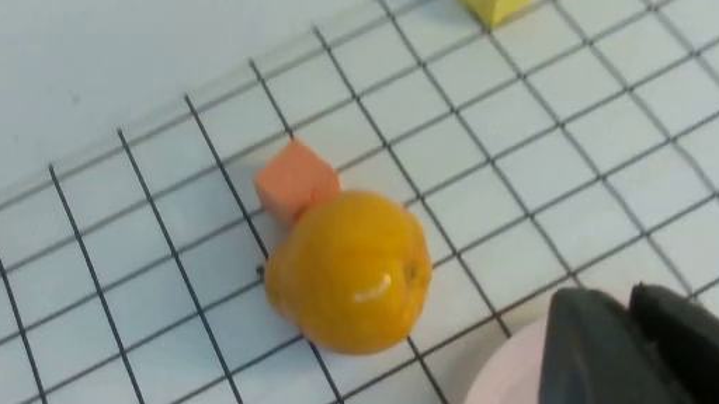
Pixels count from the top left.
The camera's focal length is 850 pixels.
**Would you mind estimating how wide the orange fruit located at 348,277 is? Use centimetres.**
about 7.4 cm

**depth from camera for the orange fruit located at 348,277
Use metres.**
about 0.402 m

